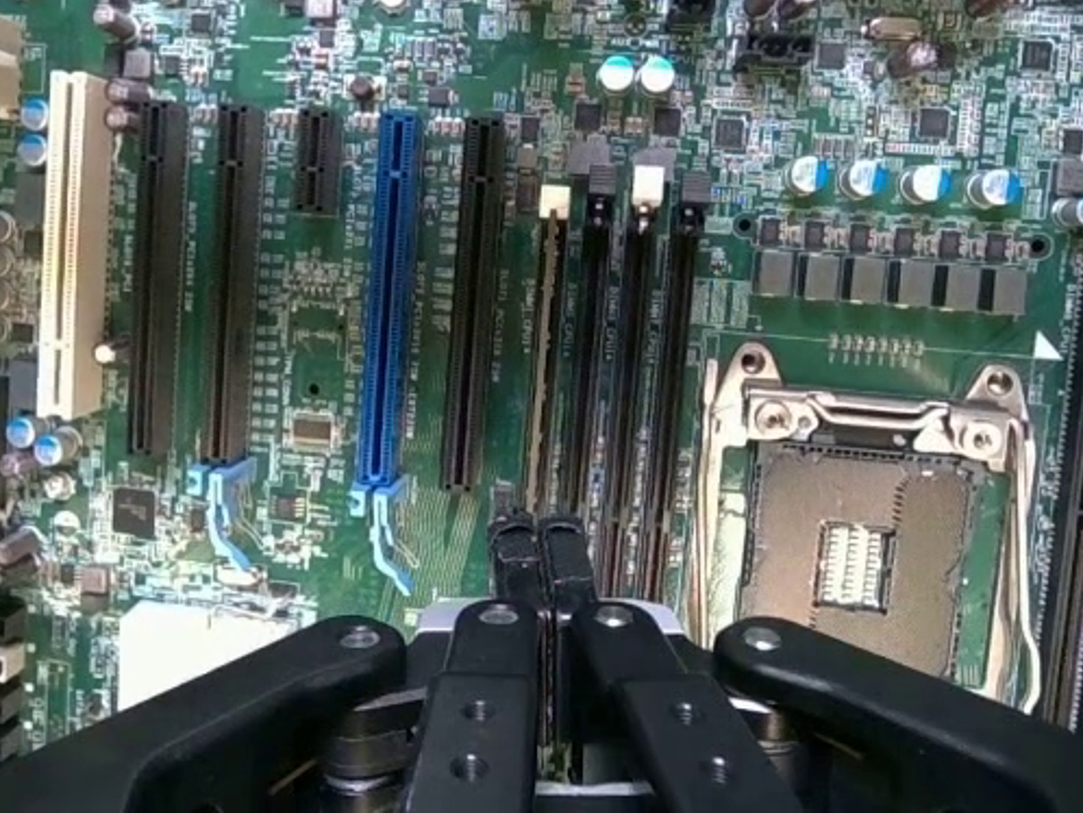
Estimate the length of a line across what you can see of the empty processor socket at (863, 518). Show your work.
Real size ≈ 7.4 cm
Edges: (703, 504), (1021, 533)
Size in the image = √((1021 - 703)² + (533 - 504)²) = 319 px
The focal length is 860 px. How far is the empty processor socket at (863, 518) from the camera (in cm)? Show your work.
Depth = focal length · real size / size in the image = 860 · 7.4 / 319 = 19.9 cm
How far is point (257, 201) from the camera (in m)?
0.216
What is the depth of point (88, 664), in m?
0.232
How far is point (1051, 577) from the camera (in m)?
0.198
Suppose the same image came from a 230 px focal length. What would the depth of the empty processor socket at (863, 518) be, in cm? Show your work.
Depth = focal length · real size / size in the image = 230 · 7.4 / 319 = 5.3 cm
